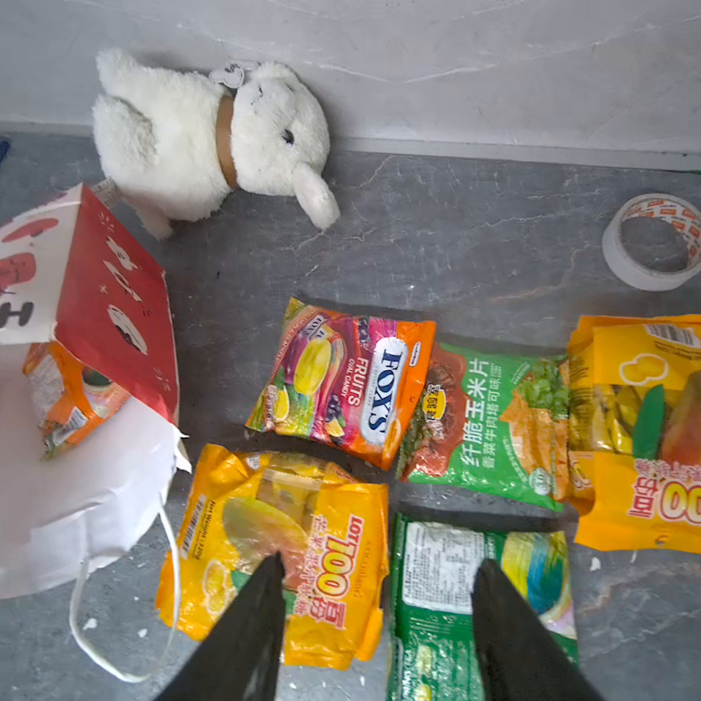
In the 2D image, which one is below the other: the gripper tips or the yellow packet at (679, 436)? the gripper tips
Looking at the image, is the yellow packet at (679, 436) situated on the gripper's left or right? right
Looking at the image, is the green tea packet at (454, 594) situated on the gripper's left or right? right
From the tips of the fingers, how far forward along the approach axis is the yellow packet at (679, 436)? 168 mm
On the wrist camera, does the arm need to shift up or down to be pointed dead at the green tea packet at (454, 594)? down
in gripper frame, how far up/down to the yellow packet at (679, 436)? down 96 mm
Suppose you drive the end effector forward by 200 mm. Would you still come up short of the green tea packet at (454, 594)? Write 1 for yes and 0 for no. 0
